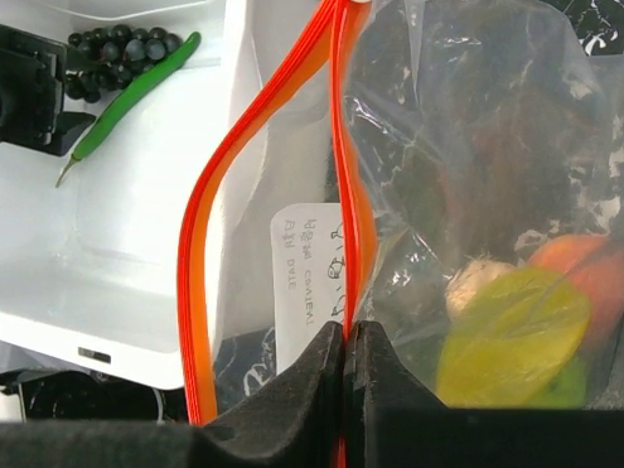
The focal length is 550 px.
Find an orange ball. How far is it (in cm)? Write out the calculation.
Location: (583, 256)
Edge pixels: (564, 235), (620, 318)
Span in pixels = sqrt((620 - 564)^2 + (318 - 235)^2) = 100 px
Actual span ≈ 6.2 cm
Distance = focal length * actual span / span in pixels = 550 * 6.2 / 100 = 34.1 cm
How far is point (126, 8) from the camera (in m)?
0.511
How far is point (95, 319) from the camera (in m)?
0.434
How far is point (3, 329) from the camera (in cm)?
42.2
